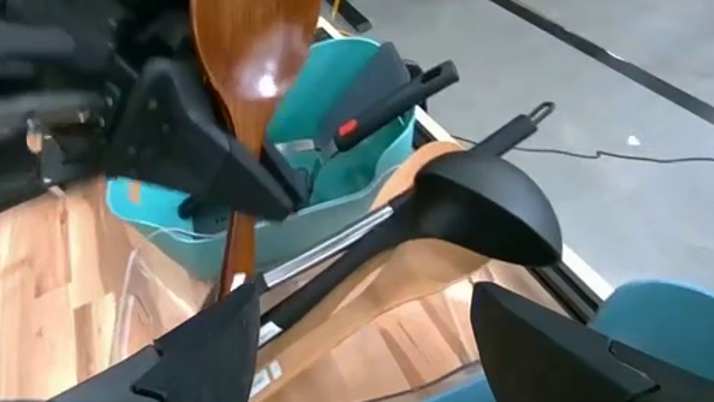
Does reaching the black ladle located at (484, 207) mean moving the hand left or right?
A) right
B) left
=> A)
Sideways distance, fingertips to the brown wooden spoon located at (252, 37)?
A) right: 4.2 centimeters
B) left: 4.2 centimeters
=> B)
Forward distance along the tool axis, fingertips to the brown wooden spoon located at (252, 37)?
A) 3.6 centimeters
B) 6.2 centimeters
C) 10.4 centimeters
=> C)
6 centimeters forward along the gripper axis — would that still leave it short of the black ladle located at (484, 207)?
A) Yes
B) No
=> A)
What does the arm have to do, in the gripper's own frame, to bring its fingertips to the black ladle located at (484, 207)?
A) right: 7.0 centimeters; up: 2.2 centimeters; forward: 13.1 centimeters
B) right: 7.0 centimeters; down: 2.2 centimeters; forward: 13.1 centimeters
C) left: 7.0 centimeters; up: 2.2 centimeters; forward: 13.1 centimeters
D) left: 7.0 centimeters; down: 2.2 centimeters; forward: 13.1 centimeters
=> B)
